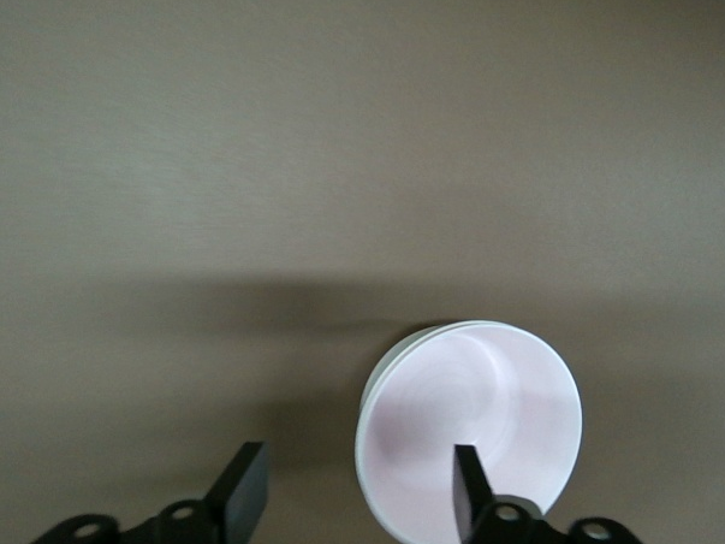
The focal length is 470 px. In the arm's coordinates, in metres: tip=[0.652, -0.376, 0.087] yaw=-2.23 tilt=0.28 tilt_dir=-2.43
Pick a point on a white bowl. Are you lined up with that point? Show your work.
White bowl: at (374, 383)
Spot straight below the gripper: (322, 377)
Offset right in the image ≈ 0.022 m
Offset up in the image ≈ 0.006 m
Image right, in the arm's axes = (cos(yaw), sin(yaw)) = (cos(-2.23), sin(-2.23)) = (-0.612, -0.790)
Image up, in the arm's axes = (-sin(yaw), cos(yaw)) = (0.790, -0.612)
Move = offset right · image right + offset up · image up = 0.022 · (-0.612, -0.790) + 0.006 · (0.790, -0.612) = (-0.009, -0.021) m
Goal = tip + move = (0.652, -0.376) + (-0.009, -0.021) = (0.643, -0.397) m
Distance to move = √((-0.009)² + (-0.021)²) = 0.023 m
Lined up (within 0.02 m)? 0.023 ≥ 0.02, so no
